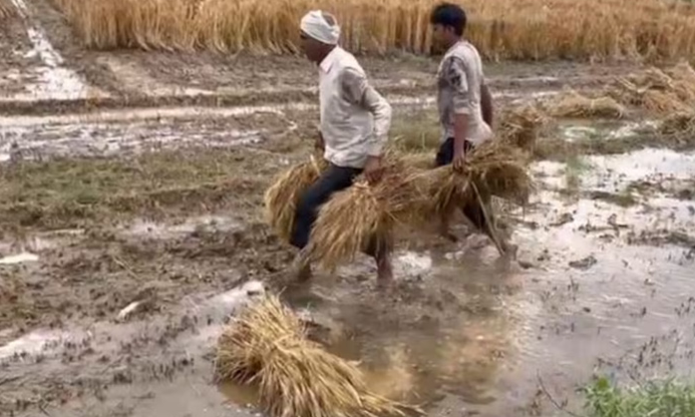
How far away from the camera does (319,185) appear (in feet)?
19.4

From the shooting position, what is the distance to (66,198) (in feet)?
24.1

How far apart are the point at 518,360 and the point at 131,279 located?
2.33 m

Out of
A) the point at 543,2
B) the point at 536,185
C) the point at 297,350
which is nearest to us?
the point at 297,350

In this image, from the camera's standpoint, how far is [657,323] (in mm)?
6177

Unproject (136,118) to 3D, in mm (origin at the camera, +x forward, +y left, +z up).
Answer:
(10147, 2067, 882)

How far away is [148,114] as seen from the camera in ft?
34.0

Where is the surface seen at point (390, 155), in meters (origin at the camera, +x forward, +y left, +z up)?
(6.44, -0.27, 0.33)

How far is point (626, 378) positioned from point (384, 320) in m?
1.38

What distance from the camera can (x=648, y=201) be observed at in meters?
8.62

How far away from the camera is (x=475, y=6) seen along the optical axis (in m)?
16.1

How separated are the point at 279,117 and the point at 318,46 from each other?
511 centimetres

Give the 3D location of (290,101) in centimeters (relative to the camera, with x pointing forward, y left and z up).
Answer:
(1152, 63, 119)

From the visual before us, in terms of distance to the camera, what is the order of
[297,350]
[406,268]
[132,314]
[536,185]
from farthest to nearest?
[536,185], [406,268], [132,314], [297,350]

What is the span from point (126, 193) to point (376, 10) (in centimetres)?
773

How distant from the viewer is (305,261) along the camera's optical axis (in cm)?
606

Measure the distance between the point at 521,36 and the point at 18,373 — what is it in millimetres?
11669

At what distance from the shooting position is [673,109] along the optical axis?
39.7 feet

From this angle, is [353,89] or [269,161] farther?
[269,161]

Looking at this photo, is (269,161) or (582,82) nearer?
(269,161)

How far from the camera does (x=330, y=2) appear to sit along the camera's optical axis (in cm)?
1452

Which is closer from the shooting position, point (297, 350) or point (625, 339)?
point (297, 350)

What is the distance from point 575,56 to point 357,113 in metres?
10.8
